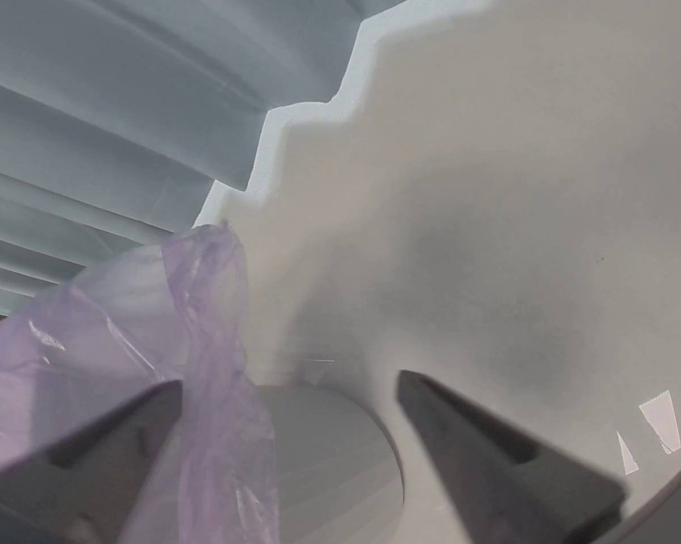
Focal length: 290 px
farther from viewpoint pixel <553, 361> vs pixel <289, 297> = pixel <289, 297>
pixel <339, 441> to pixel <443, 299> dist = 134 millimetres
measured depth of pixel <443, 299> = 237 millimetres
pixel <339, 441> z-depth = 202 millimetres
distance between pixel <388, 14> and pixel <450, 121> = 202 millimetres
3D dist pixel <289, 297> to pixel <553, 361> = 260 millimetres
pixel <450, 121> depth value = 254 millimetres
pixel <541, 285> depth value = 193 millimetres
